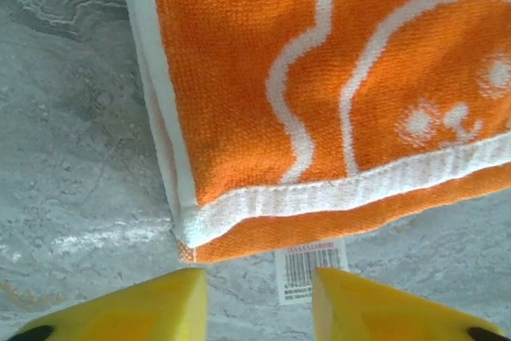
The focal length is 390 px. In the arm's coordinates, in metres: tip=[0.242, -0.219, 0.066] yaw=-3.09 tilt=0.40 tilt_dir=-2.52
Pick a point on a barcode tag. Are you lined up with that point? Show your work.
Barcode tag: at (295, 261)
Going straight down, the gripper lands at: (217, 219)
Error right in the picture ≈ 0.036 m
Error up in the picture ≈ -0.030 m
Picture right, in the arm's axes = (cos(yaw), sin(yaw)) = (cos(-3.09), sin(-3.09)) = (-0.999, -0.052)
Picture up, in the arm's axes = (-sin(yaw), cos(yaw)) = (0.052, -0.999)
Move = error right · picture right + error up · picture up = 0.036 · (-0.999, -0.052) + (-0.030) · (0.052, -0.999) = (-0.038, 0.028) m
New position = tip + move = (0.242, -0.219) + (-0.038, 0.028) = (0.204, -0.191) m
Length of the move = √((-0.038)² + 0.028²) = 0.047 m
Lined up (within 0.02 m)? 0.047 ≥ 0.02, so no
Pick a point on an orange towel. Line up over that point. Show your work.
Orange towel: at (353, 63)
Going straight down, the gripper lands at: (217, 219)
Error right in the picture ≈ 0.049 m
Error up in the picture ≈ 0.052 m
Picture right, in the arm's axes = (cos(yaw), sin(yaw)) = (cos(-3.09), sin(-3.09)) = (-0.999, -0.052)
Picture up, in the arm's axes = (-sin(yaw), cos(yaw)) = (0.052, -0.999)
Move = error right · picture right + error up · picture up = 0.049 · (-0.999, -0.052) + 0.052 · (0.052, -0.999) = (-0.046, -0.054) m
New position = tip + move = (0.242, -0.219) + (-0.046, -0.054) = (0.196, -0.273) m
Length of the move = √((-0.046)² + (-0.054)²) = 0.071 m
Lined up already (within 0.02 m)? 0.071 ≥ 0.02, so no
